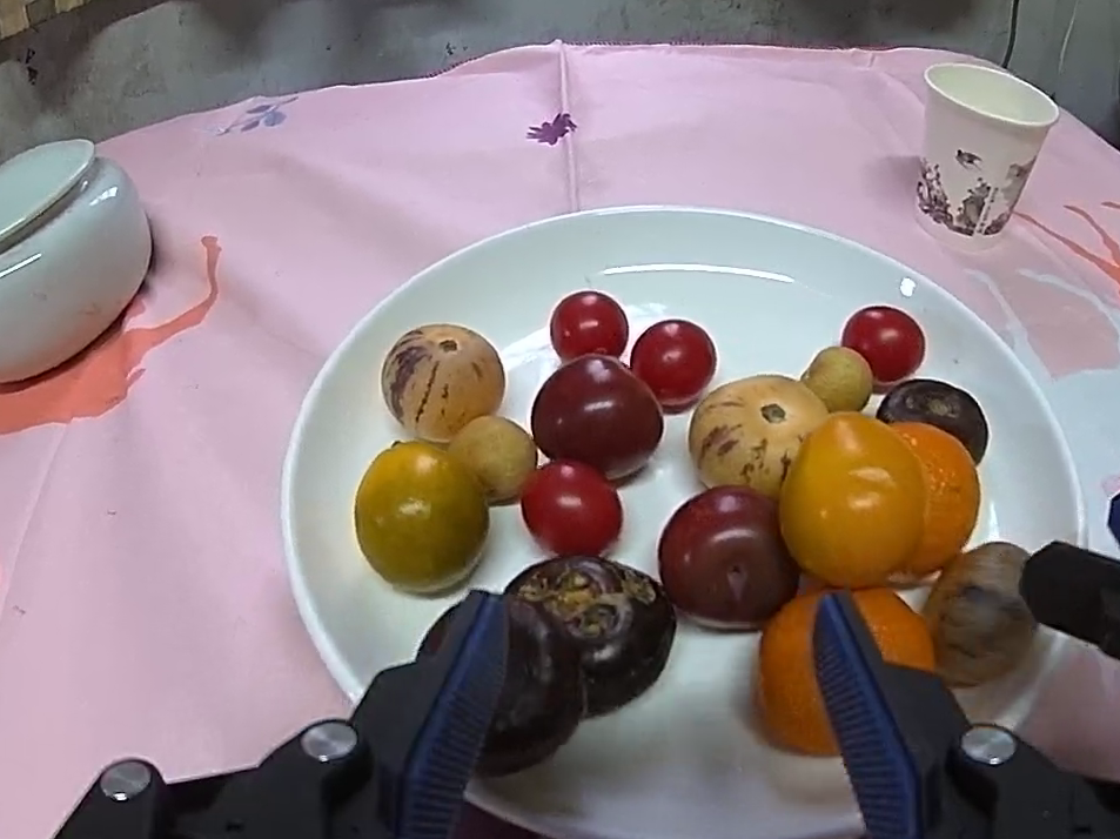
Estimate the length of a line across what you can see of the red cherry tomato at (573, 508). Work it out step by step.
Actual span ≈ 2.9 cm
Edges: (521, 508), (622, 508)
Apparent span = 622 - 521 = 101 px
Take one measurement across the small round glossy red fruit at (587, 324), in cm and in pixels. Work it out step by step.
Actual span ≈ 2.8 cm
Edges: (551, 326), (627, 322)
Apparent span = sqrt((627 - 551)^2 + (326 - 322)^2) = 76 px
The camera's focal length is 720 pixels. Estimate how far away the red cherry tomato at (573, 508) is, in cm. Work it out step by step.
Distance = focal length * actual span / apparent span = 720 * 2.9 / 101 = 20.7 cm
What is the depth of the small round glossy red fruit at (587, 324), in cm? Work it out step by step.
Distance = focal length * actual span / apparent span = 720 * 2.8 / 76 = 26.5 cm
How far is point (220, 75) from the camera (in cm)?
76.8
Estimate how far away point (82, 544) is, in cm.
20.4
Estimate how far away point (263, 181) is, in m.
0.36
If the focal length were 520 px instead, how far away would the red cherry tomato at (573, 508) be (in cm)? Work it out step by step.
Distance = focal length * actual span / apparent span = 520 * 2.9 / 101 = 14.9 cm
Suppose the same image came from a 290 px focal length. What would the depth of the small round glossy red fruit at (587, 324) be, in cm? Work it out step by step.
Distance = focal length * actual span / apparent span = 290 * 2.8 / 76 = 10.7 cm
